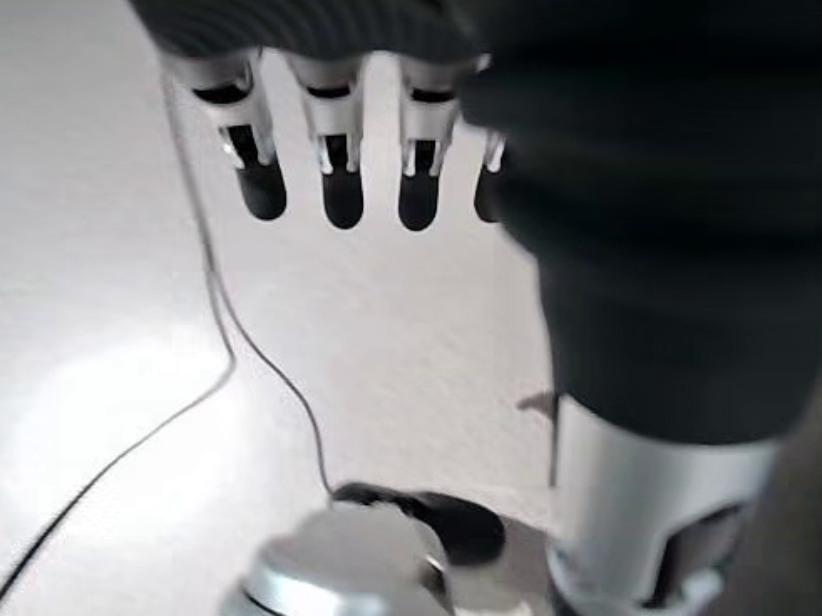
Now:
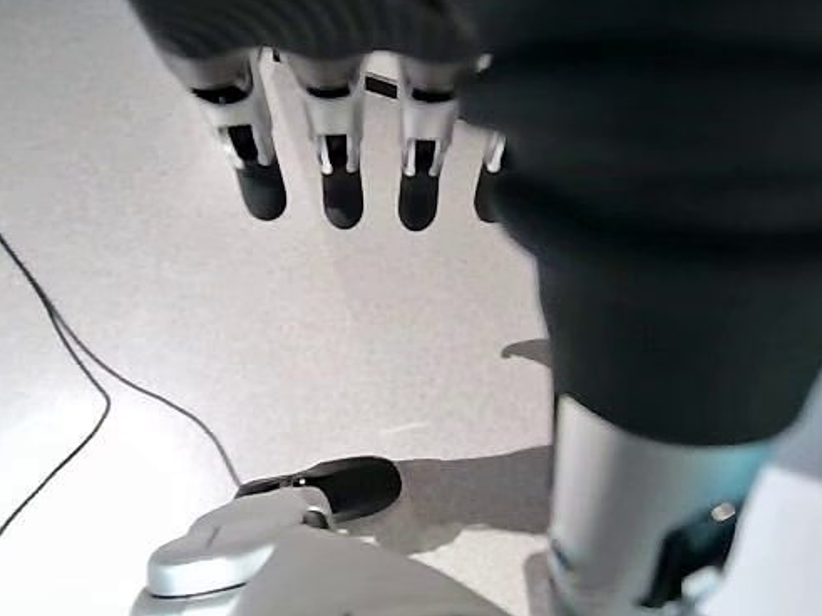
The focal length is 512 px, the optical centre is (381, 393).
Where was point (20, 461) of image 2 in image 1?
[145, 397]
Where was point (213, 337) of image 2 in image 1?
[353, 326]
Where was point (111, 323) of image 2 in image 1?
[261, 287]
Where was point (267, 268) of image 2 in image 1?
[425, 270]
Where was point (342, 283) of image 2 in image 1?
[499, 304]
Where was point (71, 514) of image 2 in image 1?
[175, 463]
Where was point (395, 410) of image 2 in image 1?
[521, 456]
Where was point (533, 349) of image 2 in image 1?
hidden
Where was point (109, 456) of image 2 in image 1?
[225, 417]
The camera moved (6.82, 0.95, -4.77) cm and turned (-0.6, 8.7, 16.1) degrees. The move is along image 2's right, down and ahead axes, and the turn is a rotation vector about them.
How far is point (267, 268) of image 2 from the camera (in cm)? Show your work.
In image 1: (425, 270)
Lens distortion: small
With the camera's turn undone = (425, 270) rotated by (0.6, -8.7, -16.1) degrees = (311, 267)
Shift in x = 311 - 267 = 44 px
Pixels from centre = 311 - 381 = -70 px
Depth = (focal length · move right - pixels from centre · move ahead) / shift = (512 · 6.82 - (-70) · (-4.77)) / 44 = (3491.84 - 333.9) / 44 = 3157.94 / 44 = 71.8 cm
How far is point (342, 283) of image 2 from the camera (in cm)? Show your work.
In image 1: (499, 304)
Lens distortion: small
With the camera's turn undone = (499, 304) rotated by (0.6, -8.7, -16.1) degrees = (391, 282)
Shift in x = 391 - 342 = 49 px
Pixels from centre = 391 - 381 = 10 px
Depth = (focal length · move right - pixels from centre · move ahead) / shift = (512 · 6.82 - 10 · (-4.77)) / 49 = (3491.84 - (-47.7)) / 49 = 3539.54 / 49 = 72.2 cm
